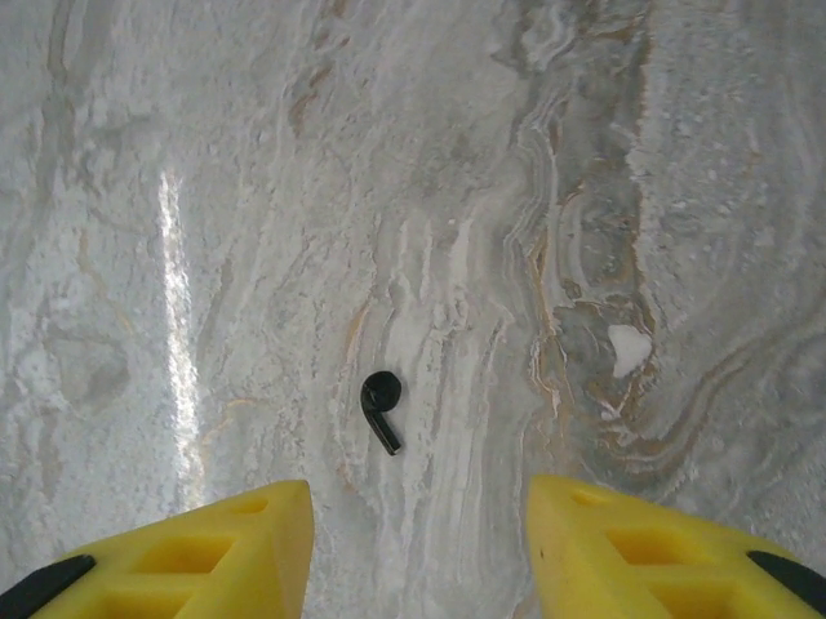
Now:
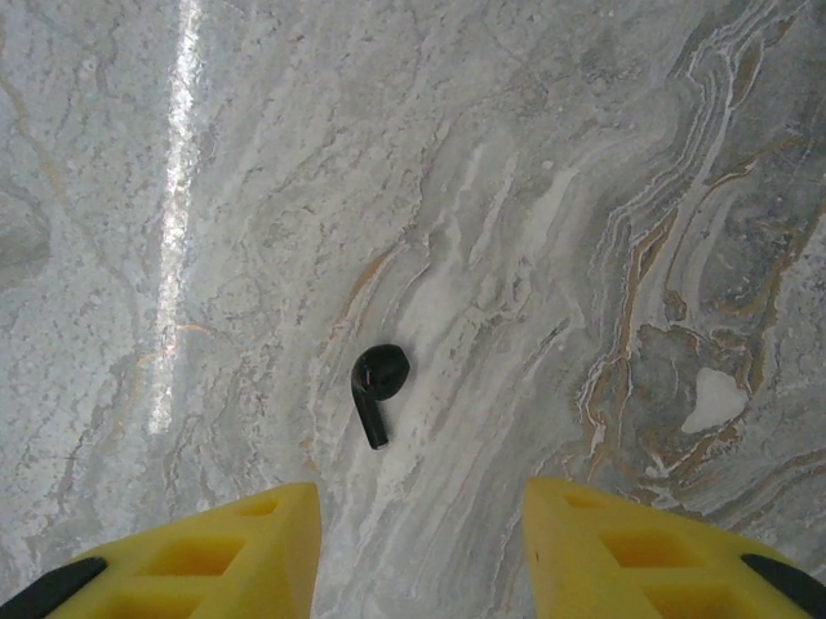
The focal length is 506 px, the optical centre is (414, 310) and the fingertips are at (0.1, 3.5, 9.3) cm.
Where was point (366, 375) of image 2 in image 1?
[370, 396]
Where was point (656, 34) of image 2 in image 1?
[491, 128]
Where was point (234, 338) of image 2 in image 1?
[270, 401]
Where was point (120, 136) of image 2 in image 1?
[168, 282]
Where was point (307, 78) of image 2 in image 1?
[283, 212]
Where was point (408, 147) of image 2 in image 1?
[358, 236]
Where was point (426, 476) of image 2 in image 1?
[439, 470]
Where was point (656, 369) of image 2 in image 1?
[577, 336]
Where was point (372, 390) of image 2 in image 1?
[377, 404]
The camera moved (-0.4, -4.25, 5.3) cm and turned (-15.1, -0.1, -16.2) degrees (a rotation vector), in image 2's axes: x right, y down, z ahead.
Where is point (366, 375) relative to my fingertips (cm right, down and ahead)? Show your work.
Match in image 1: (370, 396)
Lens distortion: small
With the camera's turn undone = (370, 396) rotated by (15.1, 0.1, 16.2) degrees = (368, 248)
Shift in y = 248 - 375 = -127 px
Pixels from centre = 248 - 310 = -62 px
Depth = (focal length * move down - pixels from centre * move ahead) / shift = (506 * (-4.25) - (-62) * 5.3) / (-127) = (-2150.5 - (-328.6)) / (-127) = -1821.9 / (-127) = 14.3 cm
Right of the camera = (x - centre x) * depth / focal length = (366 - 414) * 14.3 / 506 = -1.4 cm
Down from the camera = (y - centre y) * depth / focal length = (375 - 310) * 14.3 / 506 = 1.8 cm
Offset = (right, down, depth) - fingertips = (-1.4, 1.8, 14.3) - (0.1, 3.5, 9.3) = (-1.5, -1.7, 5.0) cm
Between the fingers? no
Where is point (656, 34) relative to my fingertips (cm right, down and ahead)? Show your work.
Match in image 1: (491, 128)
Lens distortion: small
With the camera's turn undone = (491, 128) rotated by (15.1, 0.1, 16.2) degrees = (577, -6)
Shift in x = 577 - 656 = -79 px
Pixels from centre = 577 - 414 = 163 px
Depth = (focal length * move right - pixels from centre * move ahead) / shift = (506 * (-0.4) - 163 * 5.3) / (-79) = (-202.4 - 863.9) / (-79) = -1066.3 / (-79) = 13.5 cm
Right of the camera = (x - centre x) * depth / focal length = (656 - 414) * 13.5 / 506 = 6.5 cm
Down from the camera = (y - centre y) * depth / focal length = (34 - 310) * 13.5 / 506 = -7.4 cm
Offset = (right, down, depth) - fingertips = (6.5, -7.4, 13.5) - (0.1, 3.5, 9.3) = (6.4, -10.9, 4.2) cm
Between the fingers? no
